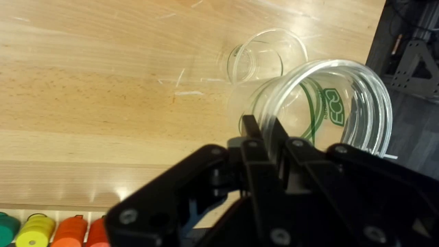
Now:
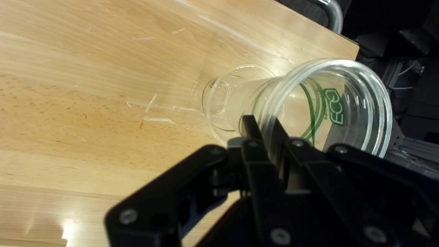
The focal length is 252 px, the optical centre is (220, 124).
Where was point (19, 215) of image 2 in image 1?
[84, 186]
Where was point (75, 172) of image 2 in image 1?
[123, 147]
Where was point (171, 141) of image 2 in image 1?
[203, 112]
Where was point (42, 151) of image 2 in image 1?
[93, 131]
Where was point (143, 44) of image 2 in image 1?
[165, 21]
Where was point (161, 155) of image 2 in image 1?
[195, 125]
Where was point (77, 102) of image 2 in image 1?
[115, 85]
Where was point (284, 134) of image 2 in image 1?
on the gripper
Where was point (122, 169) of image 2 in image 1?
[162, 141]
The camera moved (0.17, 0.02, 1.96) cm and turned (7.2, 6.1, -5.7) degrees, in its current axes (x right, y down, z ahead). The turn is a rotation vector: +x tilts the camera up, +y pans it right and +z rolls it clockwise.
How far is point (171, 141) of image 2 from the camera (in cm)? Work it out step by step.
Same point in image 1: (203, 112)
Lens distortion: small
Without the rotation = (203, 112) rotated by (-7.2, -6.1, 5.7) degrees = (175, 141)
Disparity in x = 175 - 171 = 4 px, too small to triangulate
Estimated depth: about 36.2 cm
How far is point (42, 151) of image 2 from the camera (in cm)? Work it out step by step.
Same point in image 1: (93, 131)
Lens distortion: small
Without the rotation = (93, 131) rotated by (-7.2, -6.1, 5.7) degrees = (54, 149)
Disparity in x = 54 - 42 = 12 px
Pixels from centre = 54 - 220 = -166 px
Depth = (focal length * move right - pixels from centre * move ahead) / disparity = (252 * 0.17 - (-166) * 1.96) / 12 = (42.84 - (-325.36)) / 12 = 368.2 / 12 = 30.7 cm
